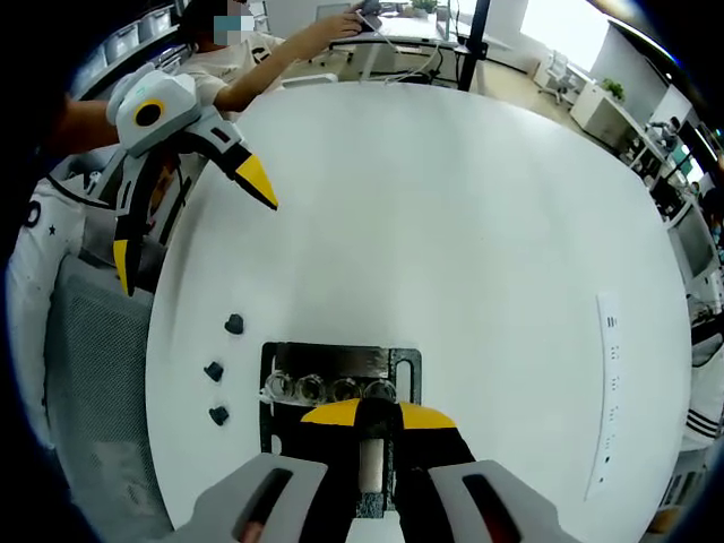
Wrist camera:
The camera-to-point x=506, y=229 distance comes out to 244 mm.
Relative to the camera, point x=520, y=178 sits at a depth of 276 mm.
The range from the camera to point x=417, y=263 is 227 mm.
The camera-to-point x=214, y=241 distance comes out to 236 mm.
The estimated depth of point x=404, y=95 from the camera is 345 mm.
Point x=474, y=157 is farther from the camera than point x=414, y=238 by 47 mm.
